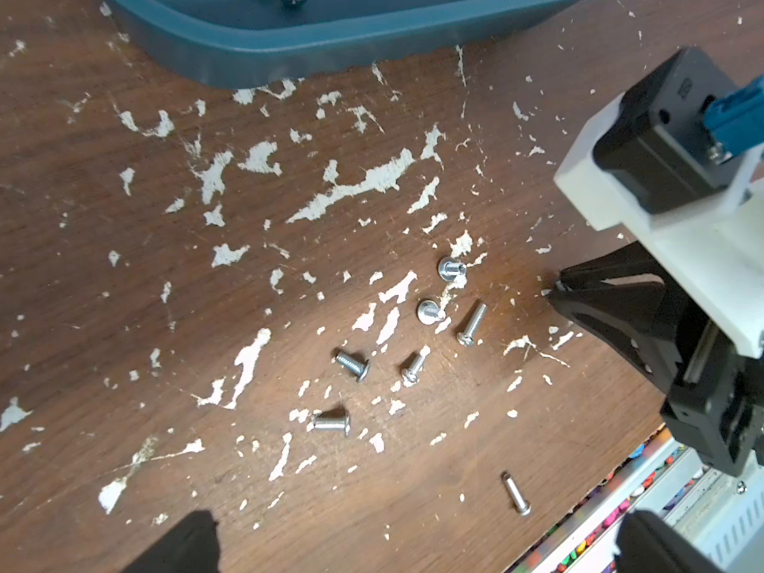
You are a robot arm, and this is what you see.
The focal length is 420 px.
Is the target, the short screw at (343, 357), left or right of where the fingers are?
My answer: left.

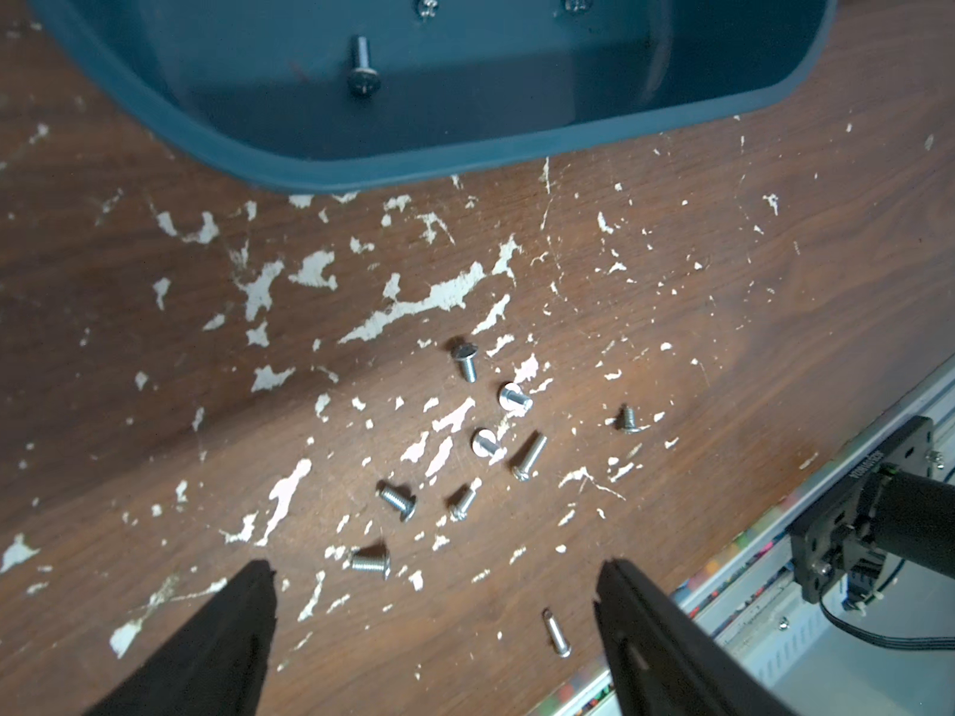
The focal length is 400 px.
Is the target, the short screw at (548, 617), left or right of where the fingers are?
My answer: right.

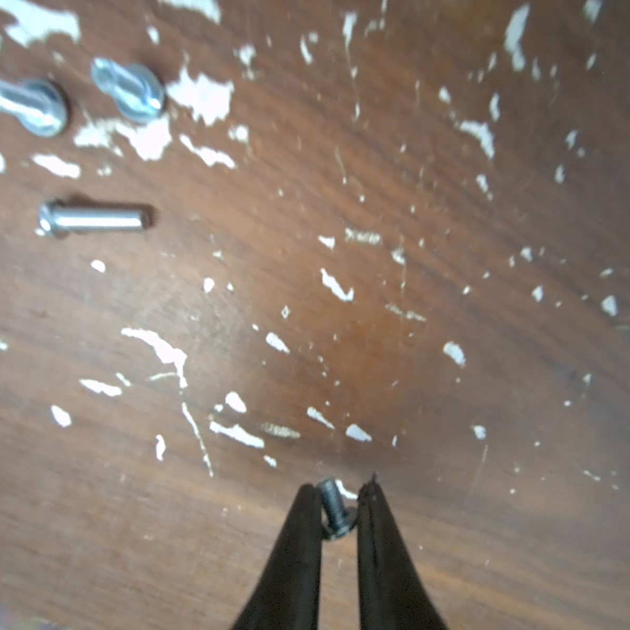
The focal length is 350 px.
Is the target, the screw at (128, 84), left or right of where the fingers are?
My answer: left.

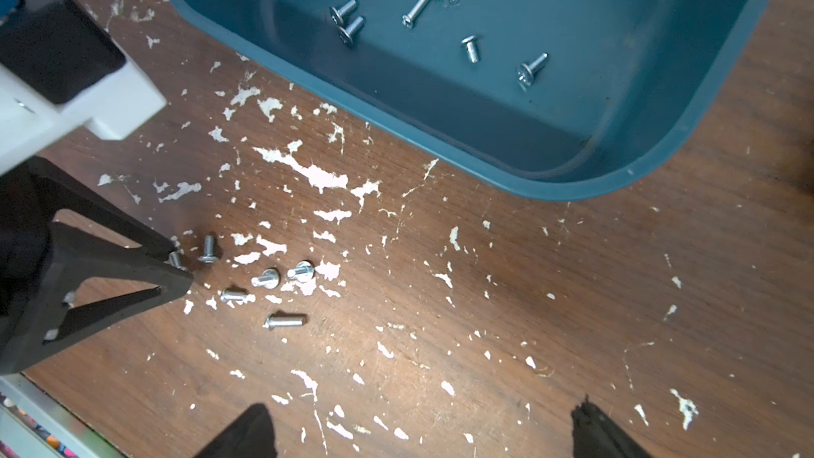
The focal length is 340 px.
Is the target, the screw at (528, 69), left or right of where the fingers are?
My answer: right.

